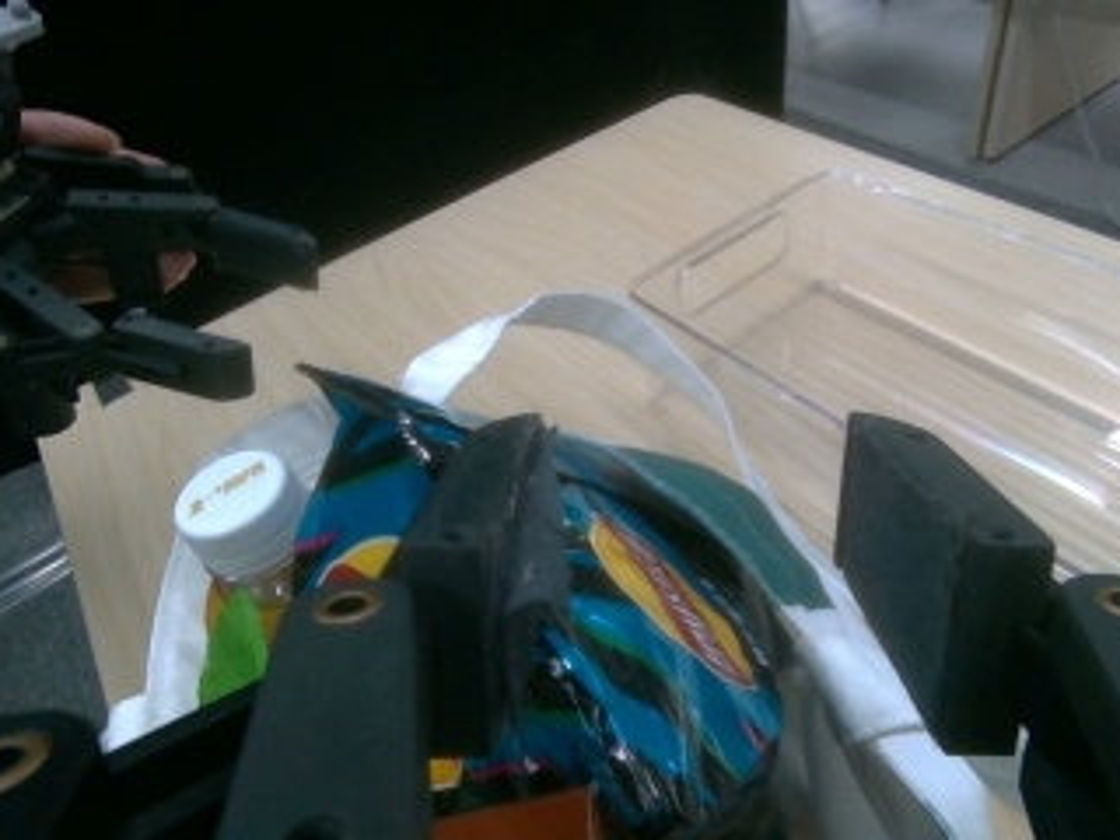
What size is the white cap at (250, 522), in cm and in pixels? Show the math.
True size: about 3.1 cm
Edge pixels: (210, 468), (279, 560)
Apparent size = sqrt((279 - 210)^2 + (560 - 468)^2) = 115 px
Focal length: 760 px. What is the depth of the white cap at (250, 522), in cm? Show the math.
Distance = focal length * true size / apparent size = 760 * 3.1 / 115 = 20.5 cm
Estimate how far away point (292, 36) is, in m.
1.161
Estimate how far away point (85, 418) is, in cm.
49.7
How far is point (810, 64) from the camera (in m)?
2.214
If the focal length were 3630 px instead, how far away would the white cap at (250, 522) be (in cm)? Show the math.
Distance = focal length * true size / apparent size = 3630 * 3.1 / 115 = 97.9 cm
